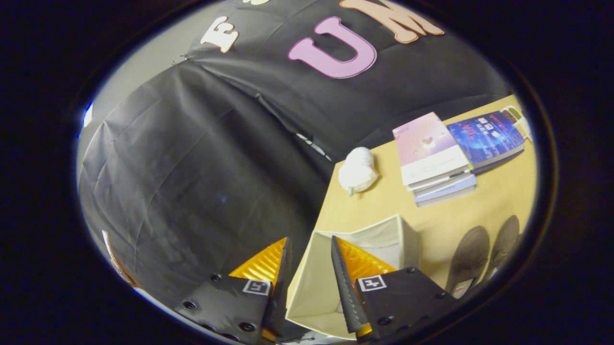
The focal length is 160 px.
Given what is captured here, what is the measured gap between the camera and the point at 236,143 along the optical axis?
26.37 inches

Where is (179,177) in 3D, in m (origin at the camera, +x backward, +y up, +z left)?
(-0.491, 0.006, 0.557)

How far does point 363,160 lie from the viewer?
0.501m

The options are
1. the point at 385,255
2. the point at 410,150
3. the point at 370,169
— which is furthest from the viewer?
the point at 370,169

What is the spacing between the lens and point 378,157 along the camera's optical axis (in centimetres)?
58.7

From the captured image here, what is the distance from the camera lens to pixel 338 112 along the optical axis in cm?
71.5

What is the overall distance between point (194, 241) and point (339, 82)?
985 mm

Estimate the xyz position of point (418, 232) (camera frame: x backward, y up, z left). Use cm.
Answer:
(-29.3, -14.8, -25.5)

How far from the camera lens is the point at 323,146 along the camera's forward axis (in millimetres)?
928

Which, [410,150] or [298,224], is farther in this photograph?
[298,224]

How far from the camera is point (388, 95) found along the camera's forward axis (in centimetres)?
53.5

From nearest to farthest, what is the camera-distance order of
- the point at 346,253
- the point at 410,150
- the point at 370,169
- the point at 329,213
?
the point at 346,253 → the point at 410,150 → the point at 370,169 → the point at 329,213

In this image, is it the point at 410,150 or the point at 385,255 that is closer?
the point at 385,255

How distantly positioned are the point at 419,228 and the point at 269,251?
1.167 ft

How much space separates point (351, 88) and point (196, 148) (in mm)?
763

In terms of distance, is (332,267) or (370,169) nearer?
(332,267)

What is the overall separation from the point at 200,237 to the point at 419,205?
75.1 cm

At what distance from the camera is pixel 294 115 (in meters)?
0.809

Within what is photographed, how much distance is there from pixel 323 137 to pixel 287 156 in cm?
24.5

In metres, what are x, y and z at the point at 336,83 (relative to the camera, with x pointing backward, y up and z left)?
(-0.584, 0.499, -0.114)

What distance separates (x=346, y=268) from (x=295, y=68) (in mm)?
835

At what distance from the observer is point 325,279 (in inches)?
11.16

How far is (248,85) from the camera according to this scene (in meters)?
0.713
